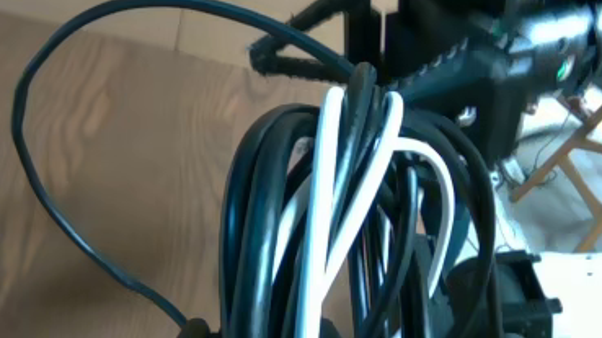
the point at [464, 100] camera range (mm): 215
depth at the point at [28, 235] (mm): 527
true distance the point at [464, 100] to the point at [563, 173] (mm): 2742
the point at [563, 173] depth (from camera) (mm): 2675
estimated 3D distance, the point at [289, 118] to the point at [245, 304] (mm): 34
